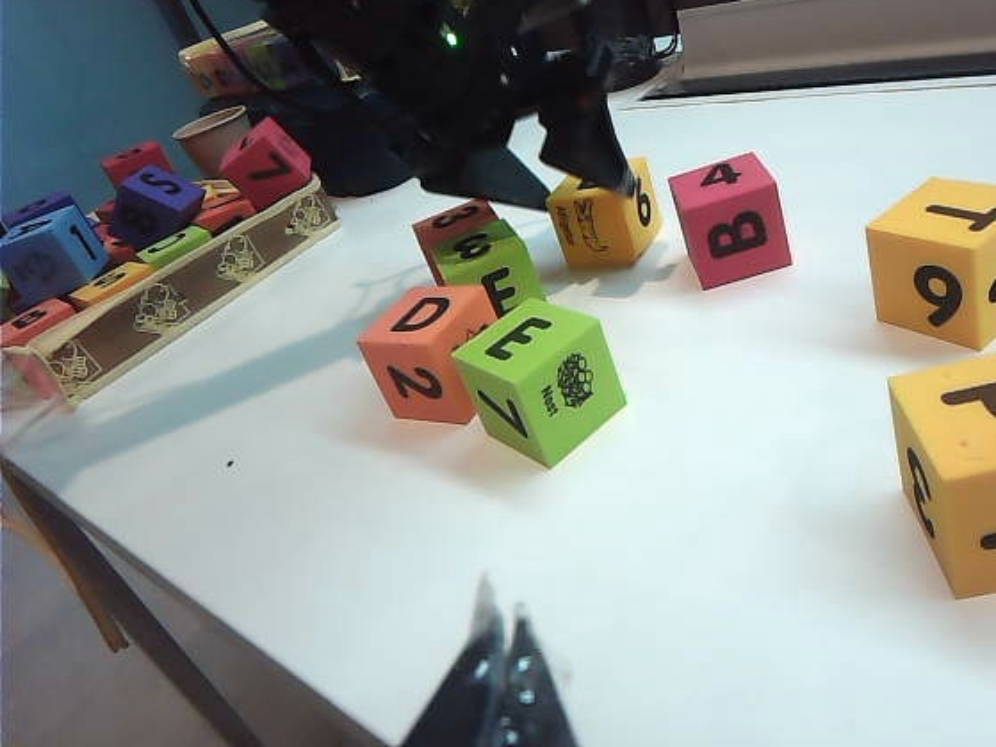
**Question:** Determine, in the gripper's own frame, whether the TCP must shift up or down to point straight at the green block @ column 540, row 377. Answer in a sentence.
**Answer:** You'd move down.

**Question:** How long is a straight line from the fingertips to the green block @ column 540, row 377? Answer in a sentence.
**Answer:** It's 9.8 inches.

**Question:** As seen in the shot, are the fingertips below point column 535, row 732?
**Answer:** No.

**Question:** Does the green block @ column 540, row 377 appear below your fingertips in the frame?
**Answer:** No.

